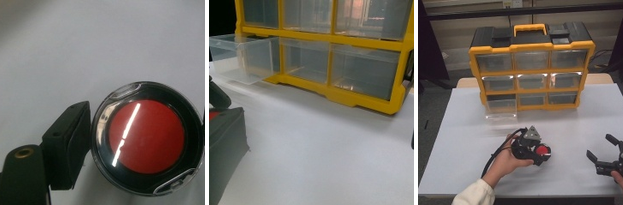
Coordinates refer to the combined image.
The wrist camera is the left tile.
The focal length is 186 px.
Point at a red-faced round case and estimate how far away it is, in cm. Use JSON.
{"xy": [147, 138], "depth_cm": 8.5}
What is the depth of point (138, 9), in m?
0.21
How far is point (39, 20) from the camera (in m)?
0.19
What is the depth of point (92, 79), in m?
0.16
